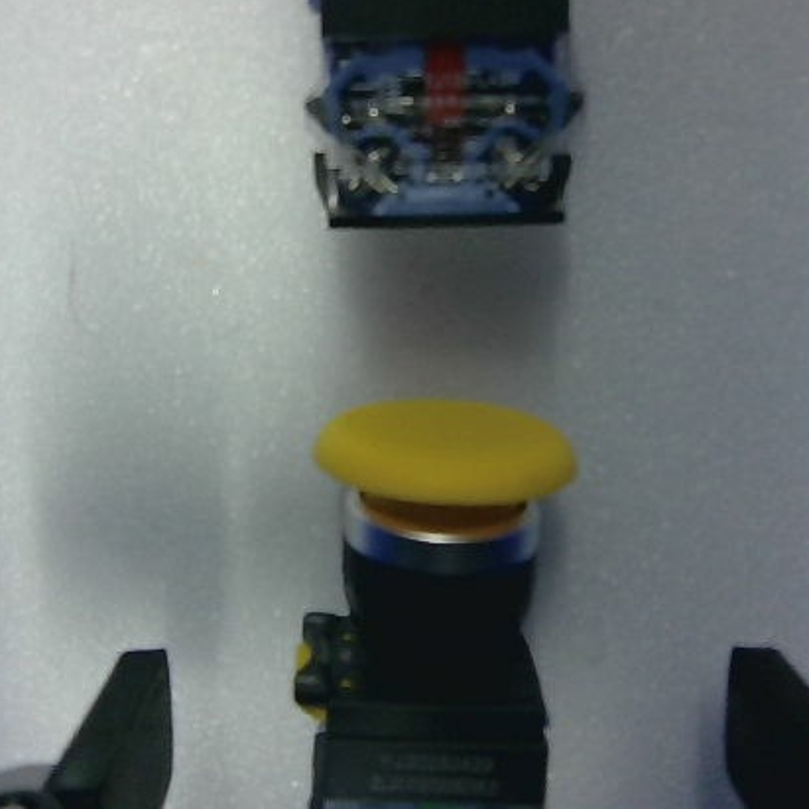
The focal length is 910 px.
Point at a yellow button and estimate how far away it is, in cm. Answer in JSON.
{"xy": [449, 453], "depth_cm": 14.0}
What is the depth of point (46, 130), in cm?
15.3
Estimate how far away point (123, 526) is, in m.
0.163
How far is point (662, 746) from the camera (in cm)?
16.7
